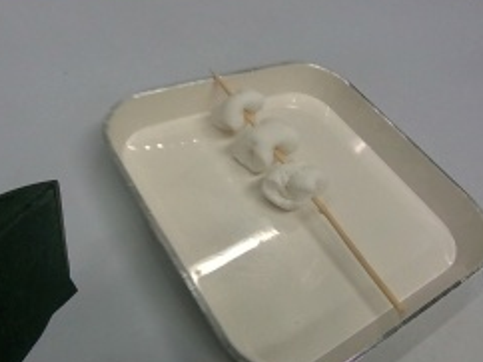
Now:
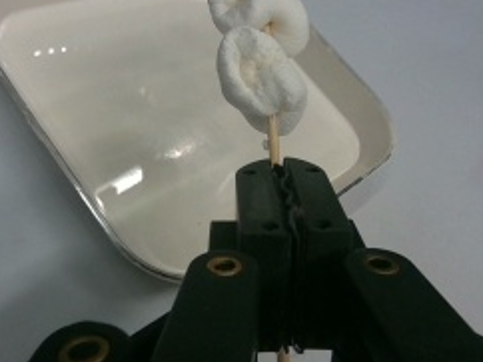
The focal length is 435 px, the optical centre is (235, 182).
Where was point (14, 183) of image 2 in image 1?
[135, 277]
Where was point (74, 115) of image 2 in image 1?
[186, 216]
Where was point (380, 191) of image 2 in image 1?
[481, 293]
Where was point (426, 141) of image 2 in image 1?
out of view
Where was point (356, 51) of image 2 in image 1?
[446, 149]
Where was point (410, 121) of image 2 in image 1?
out of view
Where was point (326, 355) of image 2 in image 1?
out of view
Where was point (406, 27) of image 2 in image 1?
out of view
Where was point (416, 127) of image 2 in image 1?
out of view
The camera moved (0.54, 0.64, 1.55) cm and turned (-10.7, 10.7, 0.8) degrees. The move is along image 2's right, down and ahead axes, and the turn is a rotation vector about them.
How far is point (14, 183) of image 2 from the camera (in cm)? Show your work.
Match in image 1: (135, 277)
Lens distortion: small
Corrected for the turn = (135, 277) rotated by (10.7, -10.7, -0.8) degrees = (49, 199)
Parallax in x = 49 - 14 = 35 px
Pixels from centre = 49 - 235 = -186 px
Depth = (focal length * move right - pixels from centre * move ahead) / parallax = (435 * 0.54 - (-186) * 1.55) / 35 = (234.9 - (-288.3)) / 35 = 523.2 / 35 = 14.9 cm
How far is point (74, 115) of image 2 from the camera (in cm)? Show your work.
Match in image 1: (186, 216)
Lens distortion: small
Corrected for the turn = (186, 216) rotated by (10.7, -10.7, -0.8) degrees = (100, 135)
Parallax in x = 100 - 74 = 26 px
Pixels from centre = 100 - 235 = -135 px
Depth = (focal length * move right - pixels from centre * move ahead) / parallax = (435 * 0.54 - (-135) * 1.55) / 26 = (234.9 - (-209.25)) / 26 = 444.15 / 26 = 17.1 cm
